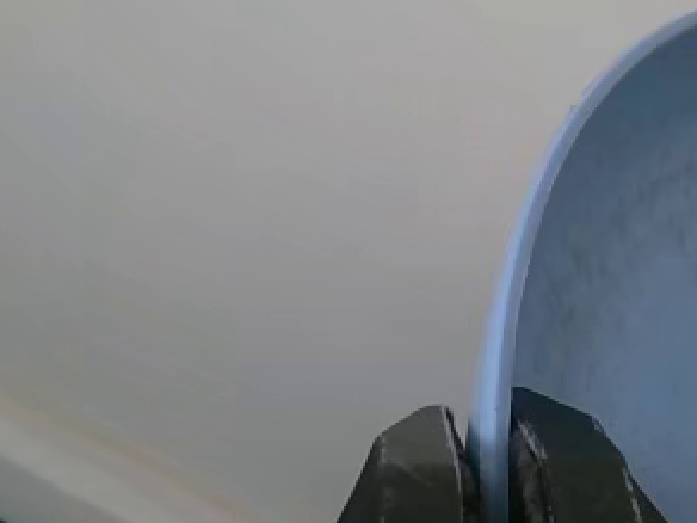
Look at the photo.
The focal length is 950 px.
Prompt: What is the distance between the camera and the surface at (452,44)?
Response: ~0.835 m

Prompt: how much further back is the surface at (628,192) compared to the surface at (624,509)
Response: ~0.063 m

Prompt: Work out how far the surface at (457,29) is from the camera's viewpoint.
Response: ~0.828 m

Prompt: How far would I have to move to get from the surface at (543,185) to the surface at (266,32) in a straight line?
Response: ~0.813 m

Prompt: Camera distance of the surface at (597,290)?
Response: ~0.127 m

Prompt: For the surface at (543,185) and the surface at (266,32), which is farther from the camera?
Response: the surface at (266,32)

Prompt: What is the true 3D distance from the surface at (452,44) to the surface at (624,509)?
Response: ~0.794 m

